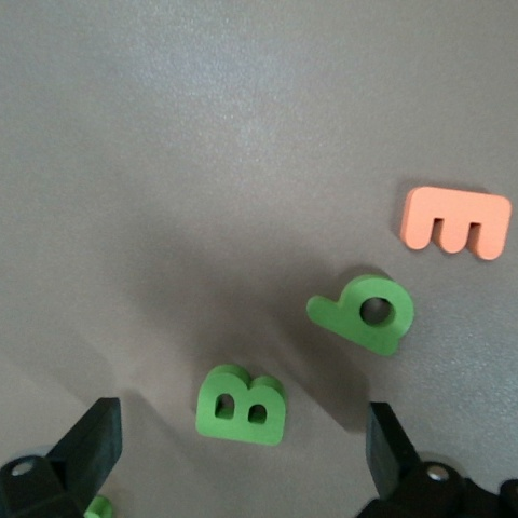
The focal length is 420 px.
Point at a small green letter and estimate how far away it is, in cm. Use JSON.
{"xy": [240, 409], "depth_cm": 14.8}
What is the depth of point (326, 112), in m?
0.138
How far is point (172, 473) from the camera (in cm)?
16.2
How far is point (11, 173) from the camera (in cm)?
14.7
